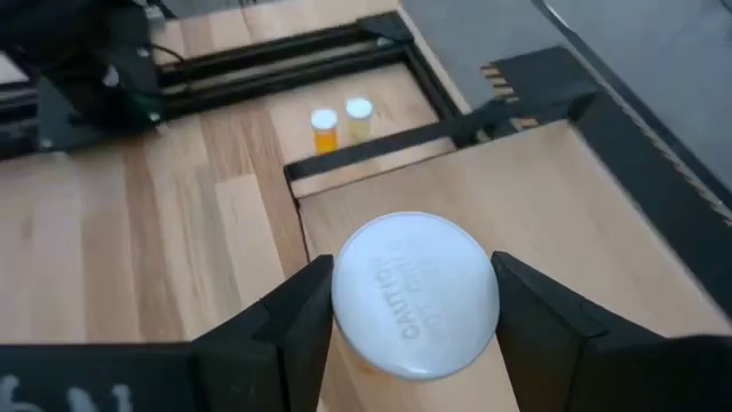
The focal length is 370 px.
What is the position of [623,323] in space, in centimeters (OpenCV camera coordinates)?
(4.6, 2.1, 6.6)

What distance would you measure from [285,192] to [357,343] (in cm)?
31.6

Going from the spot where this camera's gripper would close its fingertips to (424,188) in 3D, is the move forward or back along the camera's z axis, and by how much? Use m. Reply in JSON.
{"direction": "forward", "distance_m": 0.123}

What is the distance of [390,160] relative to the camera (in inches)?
16.40

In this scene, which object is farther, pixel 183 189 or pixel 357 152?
pixel 183 189

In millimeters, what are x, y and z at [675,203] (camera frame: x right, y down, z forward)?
(1156, -15, 1390)

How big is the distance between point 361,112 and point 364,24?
18.4 centimetres

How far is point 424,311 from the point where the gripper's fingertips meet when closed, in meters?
0.016

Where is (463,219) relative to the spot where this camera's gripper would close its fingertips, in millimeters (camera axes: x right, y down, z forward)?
(46, -11, 113)

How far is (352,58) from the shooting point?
46.9 cm

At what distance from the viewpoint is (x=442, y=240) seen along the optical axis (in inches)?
4.10

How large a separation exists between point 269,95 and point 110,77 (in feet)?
0.537

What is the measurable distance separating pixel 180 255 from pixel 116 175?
0.126 metres

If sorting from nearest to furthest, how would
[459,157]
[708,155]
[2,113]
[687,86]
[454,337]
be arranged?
[454,337] → [459,157] → [2,113] → [708,155] → [687,86]

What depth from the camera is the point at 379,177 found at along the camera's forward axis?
0.233 meters

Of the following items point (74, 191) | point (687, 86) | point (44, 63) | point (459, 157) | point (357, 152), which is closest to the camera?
point (357, 152)

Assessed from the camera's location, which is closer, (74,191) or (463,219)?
(463,219)

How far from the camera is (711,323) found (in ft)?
0.648

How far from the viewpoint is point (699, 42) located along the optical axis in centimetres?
188.2

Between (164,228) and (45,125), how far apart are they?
6.96 inches

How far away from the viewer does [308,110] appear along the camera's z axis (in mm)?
448

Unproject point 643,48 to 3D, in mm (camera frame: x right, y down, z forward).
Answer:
(1381, -798, 1854)

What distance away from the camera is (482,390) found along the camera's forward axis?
7.67 inches

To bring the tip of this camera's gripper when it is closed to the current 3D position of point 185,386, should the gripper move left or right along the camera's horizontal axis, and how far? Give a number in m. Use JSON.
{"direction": "left", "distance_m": 0.029}

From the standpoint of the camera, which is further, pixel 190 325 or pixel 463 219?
pixel 190 325

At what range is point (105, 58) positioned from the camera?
0.375 meters

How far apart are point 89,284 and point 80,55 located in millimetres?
214
